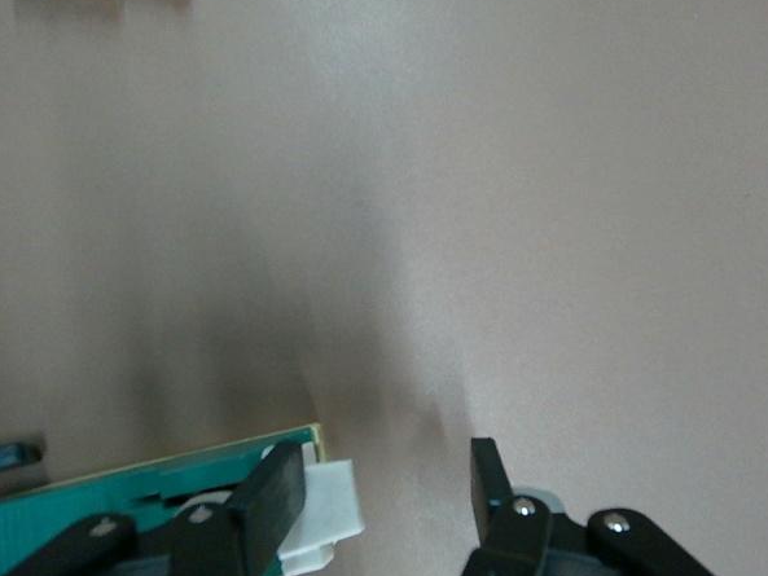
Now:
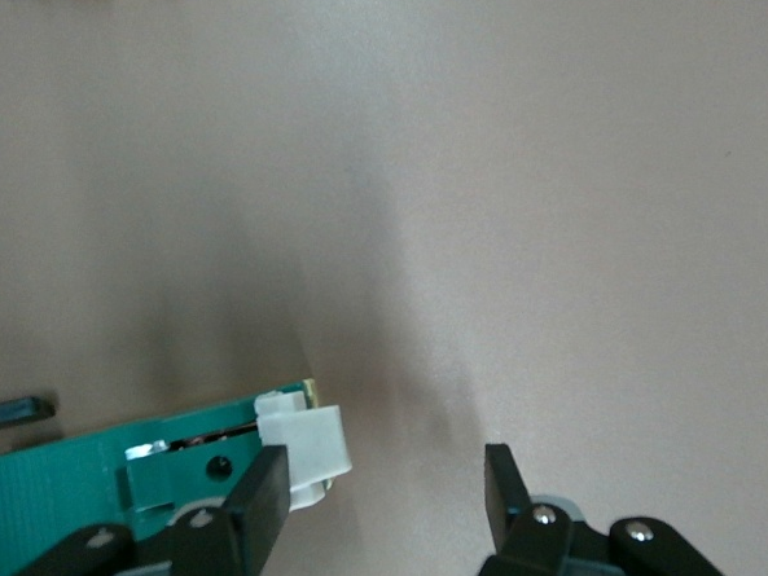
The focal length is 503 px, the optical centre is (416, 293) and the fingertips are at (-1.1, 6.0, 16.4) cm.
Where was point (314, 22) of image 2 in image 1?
[327, 52]
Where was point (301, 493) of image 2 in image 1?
[308, 556]
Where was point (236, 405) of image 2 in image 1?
[241, 458]
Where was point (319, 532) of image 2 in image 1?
out of view
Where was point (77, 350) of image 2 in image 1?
[68, 390]
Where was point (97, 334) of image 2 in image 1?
[90, 373]
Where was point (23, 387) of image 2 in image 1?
[8, 431]
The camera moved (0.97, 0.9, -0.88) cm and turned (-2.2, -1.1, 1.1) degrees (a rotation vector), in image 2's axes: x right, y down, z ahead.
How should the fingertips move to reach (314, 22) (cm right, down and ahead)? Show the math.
Same point in image 1: (327, 52)
Lens distortion: small, but the shift is too small to rely on once the turn is undone
Depth by eye ≈ 23.8 cm
Right of the camera ≈ -4.9 cm
Down from the camera ≈ -13.0 cm
From the fingertips = (right, down, depth) - fingertips = (-4.9, -13.0, 23.8) - (-1.1, 6.0, 16.4) = (-3.8, -19.0, 7.4) cm
If I closed now, would that point be between the fingertips? no
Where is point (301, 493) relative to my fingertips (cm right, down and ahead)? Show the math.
Same point in image 1: (308, 556)
Lens distortion: small
Corrected for the turn = (308, 556) rotated by (2.2, 1.1, -1.1) degrees = (325, 533)
Disparity in y = 533 - 493 = 40 px
Pixels from centre = 533 - 293 = 240 px
Depth = (focal length × move down - pixels from centre × move ahead) / disparity = (503 × 0.9 - 240 × (-0.88)) / 40 = (452.7 - (-211.2)) / 40 = 663.9 / 40 = 16.6 cm
Right of the camera = (x - centre x) × depth / focal length = (301 - 416) × 16.6 / 503 = -3.8 cm
Down from the camera = (y - centre y) × depth / focal length = (493 - 293) × 16.6 / 503 = 6.6 cm
From the fingertips = (right, down, depth) - fingertips = (-3.8, 6.6, 16.6) - (-1.1, 6.0, 16.4) = (-2.7, 0.6, 0.2) cm
If I closed now, would that point be between the fingertips? maybe
